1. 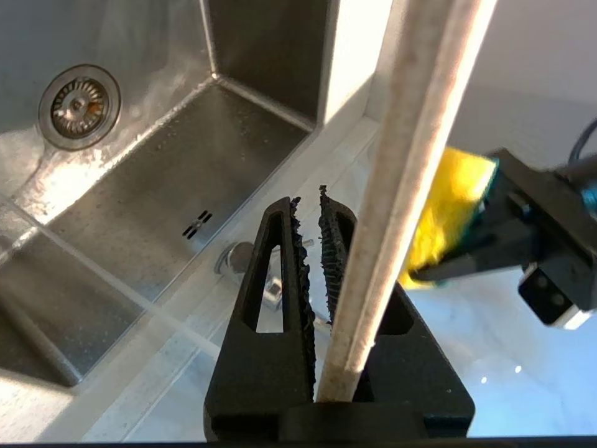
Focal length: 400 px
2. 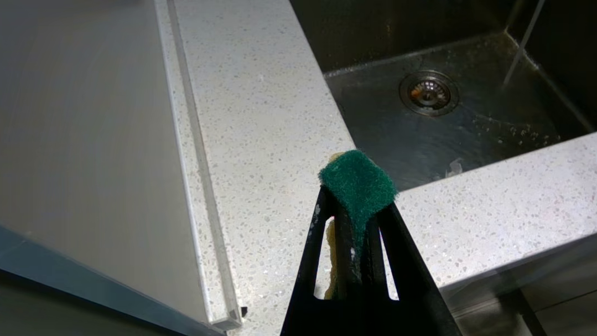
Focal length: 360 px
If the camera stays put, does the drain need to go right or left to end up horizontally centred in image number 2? Left
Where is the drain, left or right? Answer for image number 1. Left
